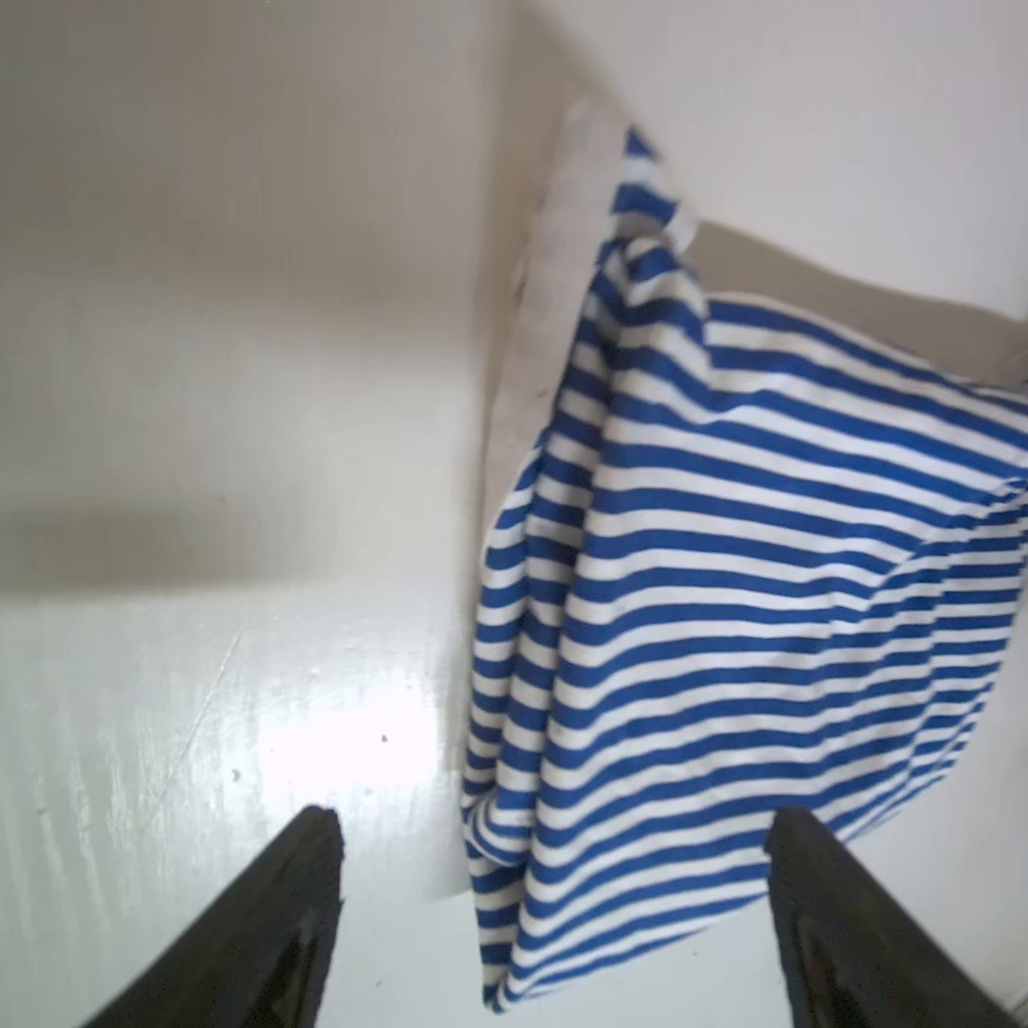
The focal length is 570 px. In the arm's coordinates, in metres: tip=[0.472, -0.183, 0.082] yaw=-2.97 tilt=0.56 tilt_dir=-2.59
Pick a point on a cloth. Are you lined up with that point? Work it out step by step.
Cloth: pixel (742, 570)
Spot straight below the gripper: (439, 666)
Gap right in the image: about 0.078 m
Gap up in the image: about 0.017 m
Image right, in the arm's axes = (cos(yaw), sin(yaw)) = (cos(-2.97), sin(-2.97)) = (-0.985, -0.171)
Image up, in the arm's axes = (-sin(yaw), cos(yaw)) = (0.171, -0.985)
Move = gap right * image right + gap up * image up = 0.078 * (-0.985, -0.171) + 0.017 * (0.171, -0.985) = (-0.074, -0.030) m
New position = tip + move = (0.472, -0.183) + (-0.074, -0.030) = (0.398, -0.213) m
Length of the move = sqrt((-0.074)^2 + (-0.030)^2) = 0.080 m
Lined up (within 0.02 m)? 0.080 >= 0.02, so no
